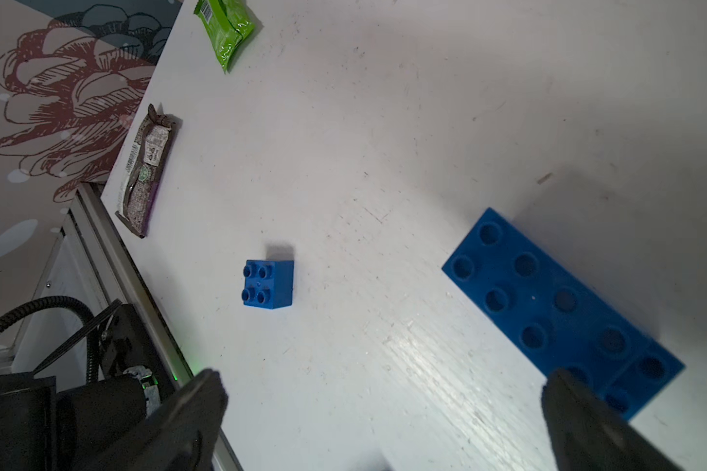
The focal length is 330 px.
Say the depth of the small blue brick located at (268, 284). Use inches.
Roughly 9.4 in from the viewpoint.

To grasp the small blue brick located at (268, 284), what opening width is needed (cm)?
Looks like 3.6 cm.

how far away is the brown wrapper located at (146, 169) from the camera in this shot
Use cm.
Estimated at 34.6 cm.

